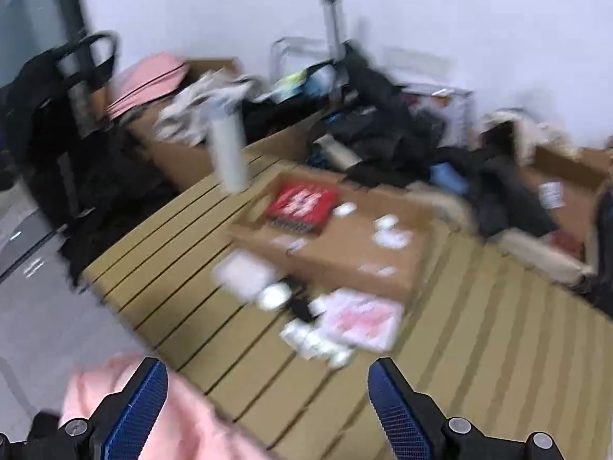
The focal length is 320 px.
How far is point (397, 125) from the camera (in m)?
0.786
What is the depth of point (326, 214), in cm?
58.1
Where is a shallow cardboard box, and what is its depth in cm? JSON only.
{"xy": [341, 245], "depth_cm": 55.9}
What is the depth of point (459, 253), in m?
0.520
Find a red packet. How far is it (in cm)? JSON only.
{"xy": [304, 207], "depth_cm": 58.7}
